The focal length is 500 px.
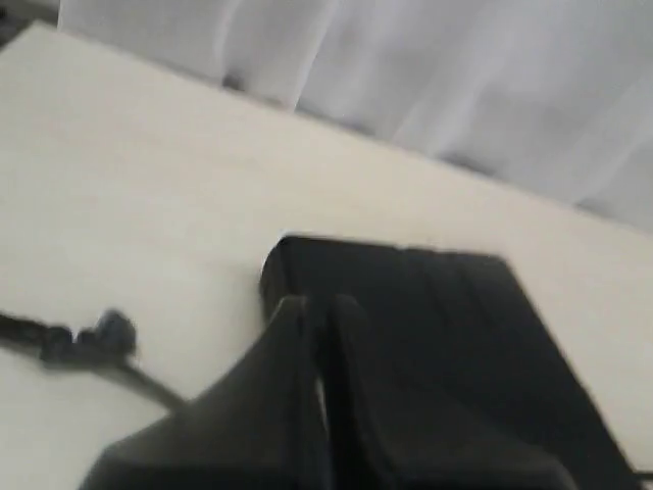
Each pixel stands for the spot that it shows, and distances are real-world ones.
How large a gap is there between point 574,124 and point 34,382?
60.7 centimetres

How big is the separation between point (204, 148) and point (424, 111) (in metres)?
0.267

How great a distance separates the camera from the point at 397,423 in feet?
0.211

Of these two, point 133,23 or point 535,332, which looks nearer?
point 535,332

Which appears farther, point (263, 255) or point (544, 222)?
point (544, 222)

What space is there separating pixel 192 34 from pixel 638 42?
47.2cm

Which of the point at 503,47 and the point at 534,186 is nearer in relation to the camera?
the point at 503,47

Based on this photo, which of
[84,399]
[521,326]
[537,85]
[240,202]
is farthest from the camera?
[537,85]

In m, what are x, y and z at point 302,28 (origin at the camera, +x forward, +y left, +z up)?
(0.526, 0.023, 0.202)

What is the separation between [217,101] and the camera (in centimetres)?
58.0

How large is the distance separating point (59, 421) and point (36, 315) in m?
0.073

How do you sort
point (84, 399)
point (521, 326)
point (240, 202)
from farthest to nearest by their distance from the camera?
point (240, 202), point (521, 326), point (84, 399)

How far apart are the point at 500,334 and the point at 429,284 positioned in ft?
0.199

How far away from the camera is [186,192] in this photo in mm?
455

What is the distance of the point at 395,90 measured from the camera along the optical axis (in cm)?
58.5

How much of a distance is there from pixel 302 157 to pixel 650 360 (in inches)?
16.49

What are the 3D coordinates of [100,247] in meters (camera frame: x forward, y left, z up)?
(0.378, 0.167, -0.019)

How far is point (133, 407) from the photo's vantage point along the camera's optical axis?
30.2 cm

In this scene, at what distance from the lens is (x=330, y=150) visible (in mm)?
594

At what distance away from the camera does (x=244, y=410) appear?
6.8 cm

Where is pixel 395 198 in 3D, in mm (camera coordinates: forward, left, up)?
(574, -81, 27)

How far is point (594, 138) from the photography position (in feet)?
2.055

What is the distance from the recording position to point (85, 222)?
0.390m
